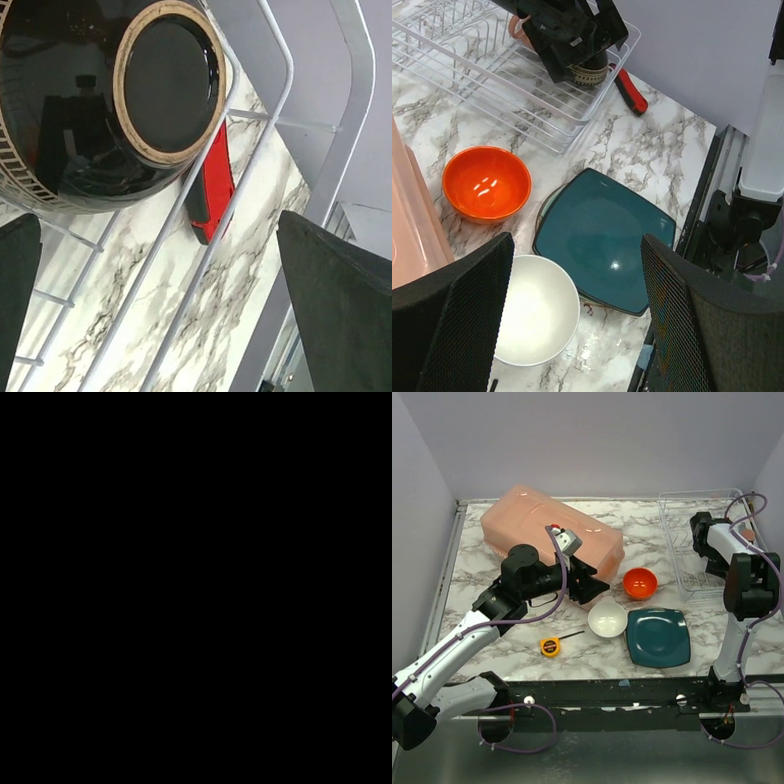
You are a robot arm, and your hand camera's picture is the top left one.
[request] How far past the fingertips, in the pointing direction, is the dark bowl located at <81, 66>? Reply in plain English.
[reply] 1.0 centimeters from the fingertips.
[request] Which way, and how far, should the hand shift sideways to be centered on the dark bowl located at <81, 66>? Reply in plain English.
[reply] Estimate: 1.9 centimeters left.
